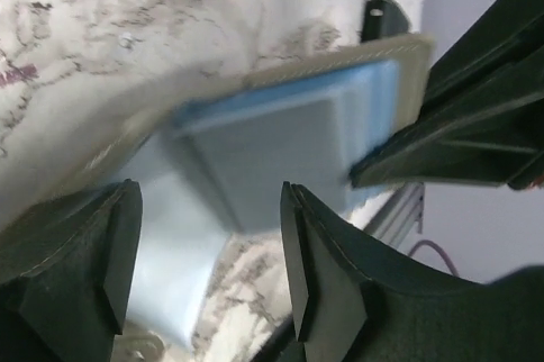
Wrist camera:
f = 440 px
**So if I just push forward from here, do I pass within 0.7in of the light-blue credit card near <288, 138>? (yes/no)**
no

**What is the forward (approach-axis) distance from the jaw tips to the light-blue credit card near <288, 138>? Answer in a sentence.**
Ignoring sideways offset, the light-blue credit card near <288, 138> is ahead of the fingertips along the gripper's axis by 0.015m.

